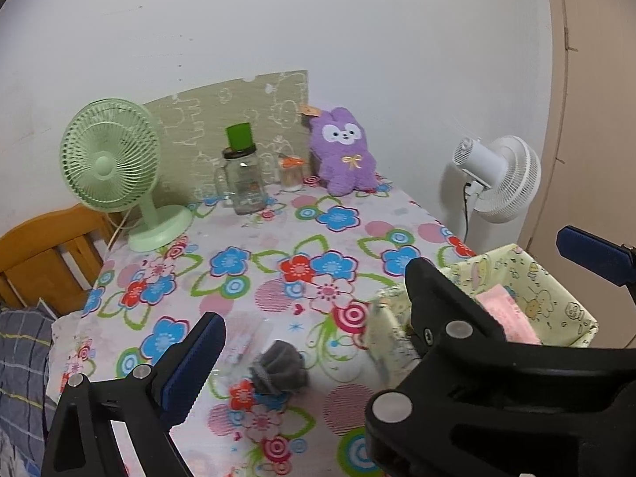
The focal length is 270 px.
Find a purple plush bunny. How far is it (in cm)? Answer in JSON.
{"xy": [344, 154], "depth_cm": 57.5}
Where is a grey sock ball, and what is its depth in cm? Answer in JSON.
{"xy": [278, 374], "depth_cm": 23.0}
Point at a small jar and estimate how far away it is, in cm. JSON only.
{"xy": [291, 174], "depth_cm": 60.5}
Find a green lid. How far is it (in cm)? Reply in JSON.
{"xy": [239, 137], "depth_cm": 47.8}
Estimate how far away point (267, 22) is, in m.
0.460
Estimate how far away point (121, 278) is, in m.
0.403
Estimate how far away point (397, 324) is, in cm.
20.0
